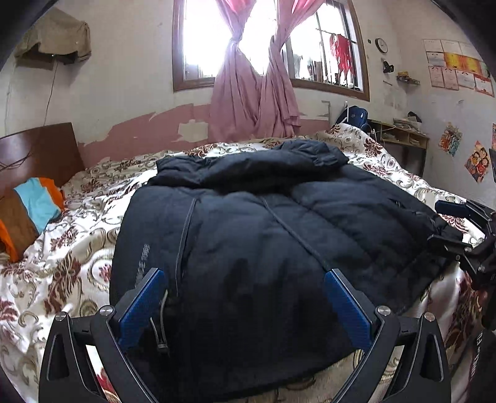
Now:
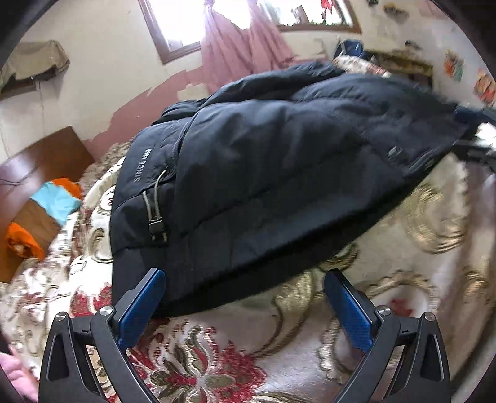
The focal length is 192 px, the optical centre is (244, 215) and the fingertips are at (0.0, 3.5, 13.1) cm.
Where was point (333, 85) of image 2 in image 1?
[334, 204]
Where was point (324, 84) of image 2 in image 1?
[325, 192]
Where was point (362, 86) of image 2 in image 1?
[361, 220]
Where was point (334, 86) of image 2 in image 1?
[335, 206]
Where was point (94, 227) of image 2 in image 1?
[83, 294]
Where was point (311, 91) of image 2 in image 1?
[312, 195]
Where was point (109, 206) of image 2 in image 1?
[102, 279]
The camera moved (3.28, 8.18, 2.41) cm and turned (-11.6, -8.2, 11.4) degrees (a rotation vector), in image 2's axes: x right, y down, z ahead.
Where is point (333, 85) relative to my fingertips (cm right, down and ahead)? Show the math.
In image 1: (334, 204)
Lens distortion: too large to triangulate
Estimated depth ≈ 19.0 cm
Right of the camera ≈ 11.7 cm
Down from the camera ≈ -17.2 cm
From the fingertips = (right, down, depth) − fingertips = (11.7, -17.2, 19.0) − (0.0, 3.5, 13.1) = (11.7, -20.7, 5.9) cm
Would closing now pinch that exact spot? no
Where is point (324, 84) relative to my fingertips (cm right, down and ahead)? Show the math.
In image 1: (325, 192)
Lens distortion: too large to triangulate
Estimated depth ≈ 21.2 cm
Right of the camera ≈ 11.5 cm
Down from the camera ≈ -18.9 cm
From the fingertips = (right, down, depth) − fingertips = (11.5, -18.9, 21.2) − (0.0, 3.5, 13.1) = (11.5, -22.4, 8.1) cm
Would closing now pinch that exact spot? no
